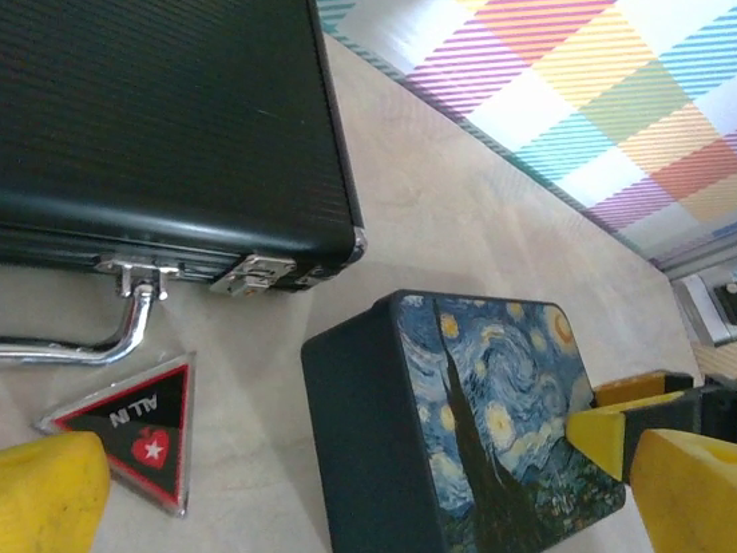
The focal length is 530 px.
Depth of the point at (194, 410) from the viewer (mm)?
I'd say 239 mm.

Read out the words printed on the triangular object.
ALL IN

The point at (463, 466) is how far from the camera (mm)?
Its depth is about 234 mm.

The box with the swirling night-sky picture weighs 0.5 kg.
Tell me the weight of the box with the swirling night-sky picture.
The box weighs 0.5 kg.

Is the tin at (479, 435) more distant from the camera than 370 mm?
No

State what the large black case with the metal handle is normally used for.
It is normally used for storing and carrying things.

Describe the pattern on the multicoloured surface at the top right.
Colourful checks with striped squares

